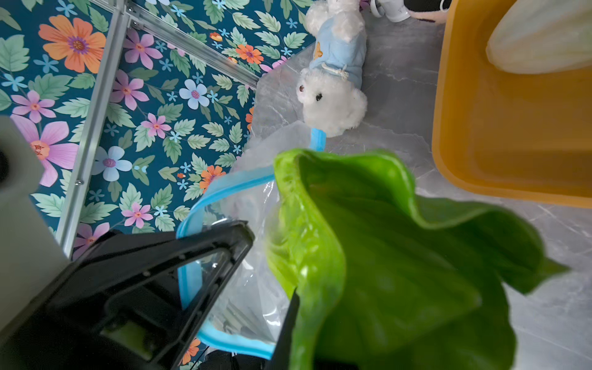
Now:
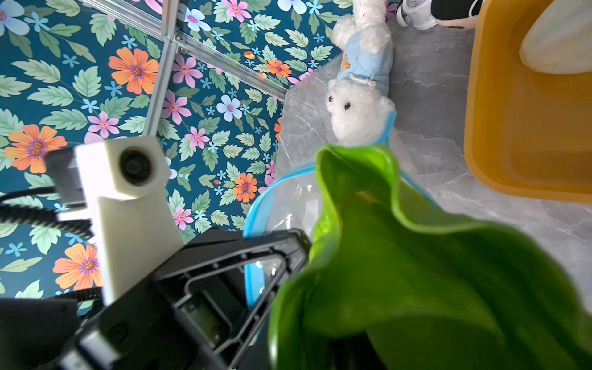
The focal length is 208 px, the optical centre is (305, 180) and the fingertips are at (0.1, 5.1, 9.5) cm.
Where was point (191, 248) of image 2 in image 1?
[101, 261]
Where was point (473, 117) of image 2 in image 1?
[440, 113]
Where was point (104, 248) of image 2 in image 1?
out of view
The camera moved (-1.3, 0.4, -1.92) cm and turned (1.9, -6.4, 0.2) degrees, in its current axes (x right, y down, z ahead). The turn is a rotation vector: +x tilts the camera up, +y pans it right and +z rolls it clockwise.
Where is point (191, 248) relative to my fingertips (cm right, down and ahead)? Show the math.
Same point in image 1: (101, 261)
Lens distortion: small
Corrected for the turn = (101, 261) rotated by (-1.9, 6.4, -0.2) degrees = (140, 262)
Disparity in x = 140 - 191 = -51 px
Pixels from centre = 140 - 305 = -165 px
Depth = (focal length * move right - pixels from centre * move ahead) / disparity = (208 * (-1.3) - (-165) * (-1.92)) / (-51) = (-270.4 - 316.8) / (-51) = -587.2 / (-51) = 11.5 cm
Right of the camera: about -6.4 cm
Down from the camera: about 3.5 cm
From the fingertips = (right, down, depth) - fingertips = (-6.4, 3.5, 11.5) - (0.1, 5.1, 9.5) = (-6.5, -1.6, 2.0) cm
If I closed now, would that point be between the fingertips? no
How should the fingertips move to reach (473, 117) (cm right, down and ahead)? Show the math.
Same point in image 1: (440, 113)
Lens distortion: small
Corrected for the turn = (440, 113) rotated by (-1.9, 6.4, -0.2) degrees = (474, 115)
Disparity in y = 115 - 117 = -2 px, too small to triangulate
Depth by eye: about 23.8 cm
Right of the camera: about 19.3 cm
Down from the camera: about -6.8 cm
From the fingertips = (right, down, depth) - fingertips = (19.3, -6.8, 23.8) - (0.1, 5.1, 9.5) = (19.2, -11.9, 14.3) cm
If I closed now, would that point be between the fingertips? no
